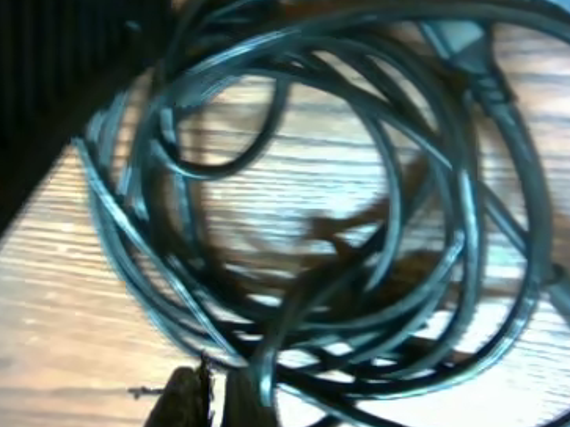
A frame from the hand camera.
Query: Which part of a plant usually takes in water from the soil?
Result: The roots usually take in water from the soil.
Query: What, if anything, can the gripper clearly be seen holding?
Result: Nothing clearly visible
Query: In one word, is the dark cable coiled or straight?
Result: Coiled
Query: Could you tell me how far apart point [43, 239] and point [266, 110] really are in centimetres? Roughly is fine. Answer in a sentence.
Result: A string stretched from point [43, 239] to point [266, 110] would measure 11 cm.
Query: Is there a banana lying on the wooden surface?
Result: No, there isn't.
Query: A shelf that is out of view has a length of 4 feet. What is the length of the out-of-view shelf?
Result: The shelf is 4 feet long.
